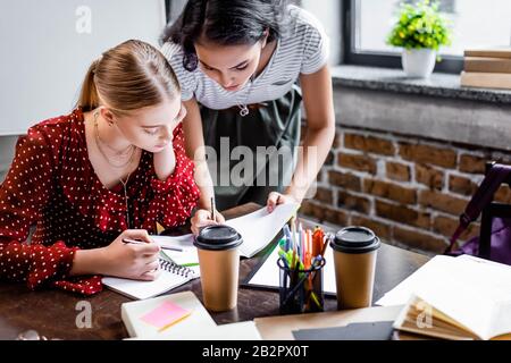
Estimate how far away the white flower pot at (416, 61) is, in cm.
251.0
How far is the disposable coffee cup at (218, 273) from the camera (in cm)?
113.0
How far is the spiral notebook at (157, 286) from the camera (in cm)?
123.8
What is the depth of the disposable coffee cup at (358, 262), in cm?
110.7
